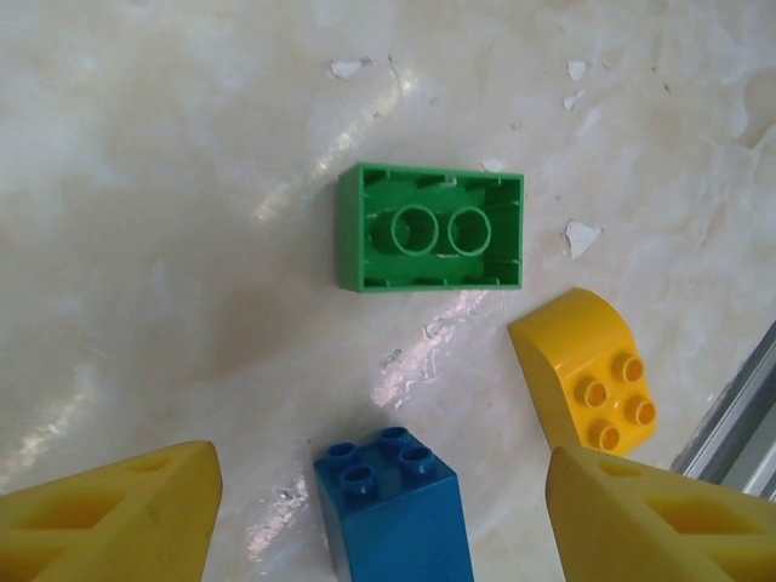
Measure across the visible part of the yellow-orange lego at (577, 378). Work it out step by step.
Real size: about 3.6 cm
Edges: (531, 395), (638, 357)
Size in pixels = sqrt((638 - 531)^2 + (395 - 357)^2) = 114 px
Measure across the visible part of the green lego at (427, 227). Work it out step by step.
Real size: about 5.1 cm
Edges: (337, 227), (521, 227)
Size in pixels = 521 - 337 = 184 px
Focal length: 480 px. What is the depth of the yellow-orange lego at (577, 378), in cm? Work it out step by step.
Depth = focal length * real size / size in pixels = 480 * 3.6 / 114 = 15.2 cm
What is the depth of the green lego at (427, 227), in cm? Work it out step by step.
Depth = focal length * real size / size in pixels = 480 * 5.1 / 184 = 13.3 cm
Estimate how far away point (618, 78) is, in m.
0.17
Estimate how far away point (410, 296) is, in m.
0.15
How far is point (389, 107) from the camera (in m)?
0.14
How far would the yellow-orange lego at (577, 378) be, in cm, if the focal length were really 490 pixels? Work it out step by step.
Depth = focal length * real size / size in pixels = 490 * 3.6 / 114 = 15.5 cm
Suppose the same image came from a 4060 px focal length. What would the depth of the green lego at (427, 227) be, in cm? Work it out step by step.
Depth = focal length * real size / size in pixels = 4060 * 5.1 / 184 = 112.5 cm
